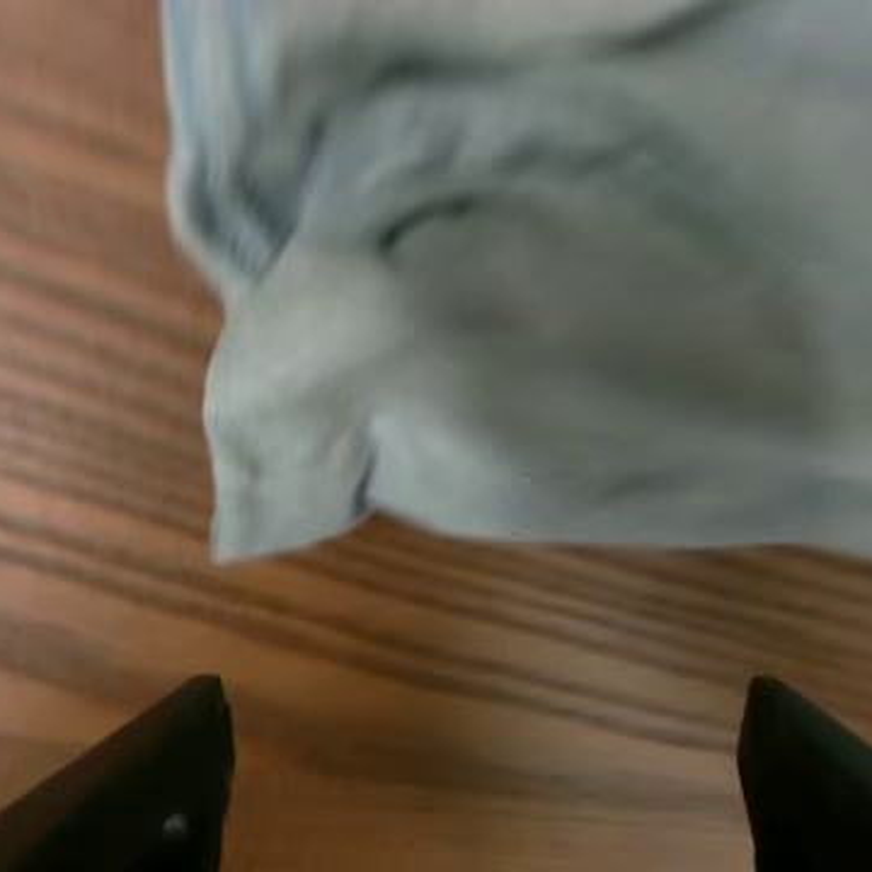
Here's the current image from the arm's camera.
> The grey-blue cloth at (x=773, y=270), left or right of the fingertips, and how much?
Relative to the jaws, the side-to-side position of the grey-blue cloth is 6.0 cm right.
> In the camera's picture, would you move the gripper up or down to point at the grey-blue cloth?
Aiming the end effector at the grey-blue cloth requires, in the camera image, a move up.
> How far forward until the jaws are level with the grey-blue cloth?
The along-axis distance from the fingertips to the grey-blue cloth works out to 9.4 cm.
